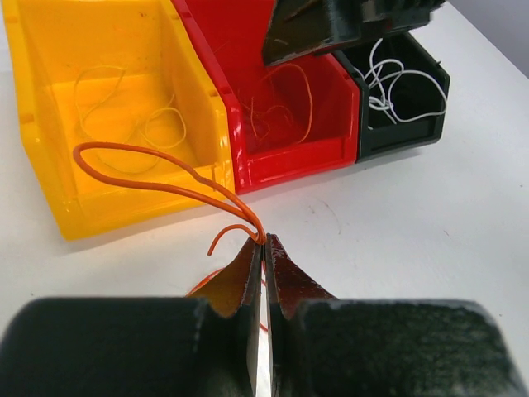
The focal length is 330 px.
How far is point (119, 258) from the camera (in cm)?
23.0
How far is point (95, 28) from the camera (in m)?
0.265
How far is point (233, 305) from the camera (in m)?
0.071
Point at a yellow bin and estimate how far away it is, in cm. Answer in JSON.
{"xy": [111, 70], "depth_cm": 29.9}
